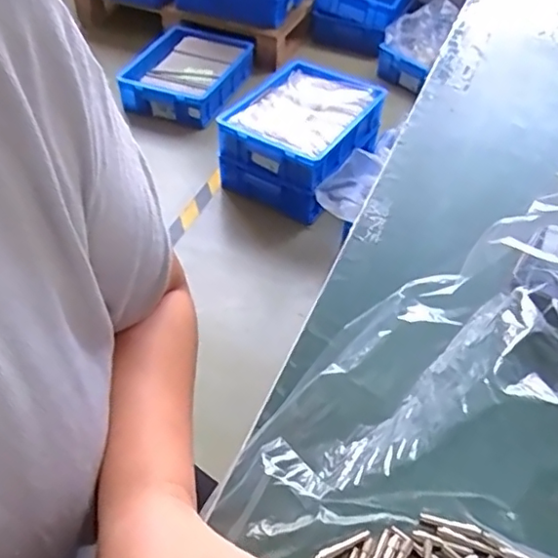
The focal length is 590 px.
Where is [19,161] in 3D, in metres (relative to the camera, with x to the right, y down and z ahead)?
(-0.095, -0.043, 0.216)

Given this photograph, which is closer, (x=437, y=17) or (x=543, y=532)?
(x=543, y=532)

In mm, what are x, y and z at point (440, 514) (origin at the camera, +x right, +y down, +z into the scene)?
(81, 118, 294)

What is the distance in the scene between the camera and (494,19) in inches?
55.98

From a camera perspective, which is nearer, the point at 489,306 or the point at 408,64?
the point at 489,306

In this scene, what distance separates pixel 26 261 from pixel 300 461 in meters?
0.170

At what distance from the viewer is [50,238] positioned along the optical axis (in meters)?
0.234

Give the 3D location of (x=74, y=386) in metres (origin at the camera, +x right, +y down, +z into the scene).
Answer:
(-0.087, 0.046, 0.250)

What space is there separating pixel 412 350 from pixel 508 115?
1.134ft

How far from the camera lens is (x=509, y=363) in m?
0.272

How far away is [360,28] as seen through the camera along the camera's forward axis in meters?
2.289

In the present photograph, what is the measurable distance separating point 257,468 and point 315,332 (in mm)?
103

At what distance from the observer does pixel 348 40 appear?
91.43 inches

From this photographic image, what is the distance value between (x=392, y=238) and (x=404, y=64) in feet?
6.186

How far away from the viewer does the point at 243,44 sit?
212.5cm

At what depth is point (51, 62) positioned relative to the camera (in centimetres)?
22.4

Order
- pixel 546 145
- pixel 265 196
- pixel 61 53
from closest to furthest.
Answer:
pixel 61 53 < pixel 546 145 < pixel 265 196

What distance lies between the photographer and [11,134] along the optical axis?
0.212 metres

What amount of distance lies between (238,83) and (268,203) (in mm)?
730

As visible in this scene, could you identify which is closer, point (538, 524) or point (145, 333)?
point (538, 524)

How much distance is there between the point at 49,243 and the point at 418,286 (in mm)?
209

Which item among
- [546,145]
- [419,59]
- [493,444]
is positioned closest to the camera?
[493,444]

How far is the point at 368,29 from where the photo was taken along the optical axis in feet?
7.432
